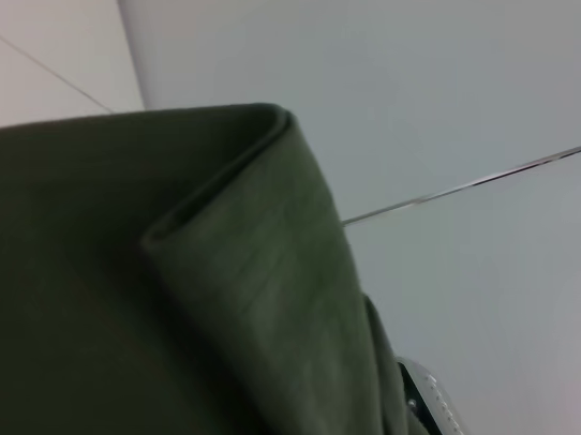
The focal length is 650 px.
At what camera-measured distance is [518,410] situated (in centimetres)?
68.1

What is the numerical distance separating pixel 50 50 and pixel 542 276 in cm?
53.0

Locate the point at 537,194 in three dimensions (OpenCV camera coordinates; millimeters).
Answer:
(258, -24, 688)

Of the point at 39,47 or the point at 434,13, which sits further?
the point at 434,13

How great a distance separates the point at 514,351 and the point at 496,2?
0.375m

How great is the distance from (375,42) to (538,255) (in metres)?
0.292

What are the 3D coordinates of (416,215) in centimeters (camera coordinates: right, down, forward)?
(13.7, -0.2, 71.0)

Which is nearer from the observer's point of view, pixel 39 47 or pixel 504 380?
pixel 39 47

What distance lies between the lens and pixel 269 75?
29.99 inches

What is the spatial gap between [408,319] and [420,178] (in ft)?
0.506

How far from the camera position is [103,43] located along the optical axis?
748 millimetres

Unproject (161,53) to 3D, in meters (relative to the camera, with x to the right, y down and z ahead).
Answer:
(-0.156, -0.198, 0.795)

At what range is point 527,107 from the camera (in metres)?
0.699

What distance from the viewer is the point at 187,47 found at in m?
0.788

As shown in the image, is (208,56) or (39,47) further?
(208,56)

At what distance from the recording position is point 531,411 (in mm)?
678

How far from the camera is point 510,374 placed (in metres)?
0.685

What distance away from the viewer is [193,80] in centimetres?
78.3

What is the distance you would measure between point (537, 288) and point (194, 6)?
50.6 centimetres

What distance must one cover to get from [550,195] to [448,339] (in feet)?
0.604

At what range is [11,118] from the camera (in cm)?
49.1
